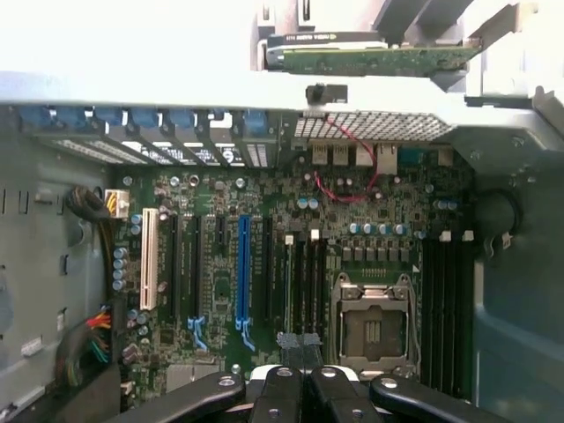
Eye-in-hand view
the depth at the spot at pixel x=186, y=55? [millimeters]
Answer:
Approximately 323 millimeters.
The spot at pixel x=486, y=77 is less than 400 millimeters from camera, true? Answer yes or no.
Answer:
yes
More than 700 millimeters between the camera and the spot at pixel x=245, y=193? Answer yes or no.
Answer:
no
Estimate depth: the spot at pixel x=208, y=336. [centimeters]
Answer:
Depth: 30.8 centimeters.
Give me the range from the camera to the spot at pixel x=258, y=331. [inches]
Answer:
About 12.2 inches.
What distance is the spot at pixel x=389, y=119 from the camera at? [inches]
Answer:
9.0 inches, roughly.
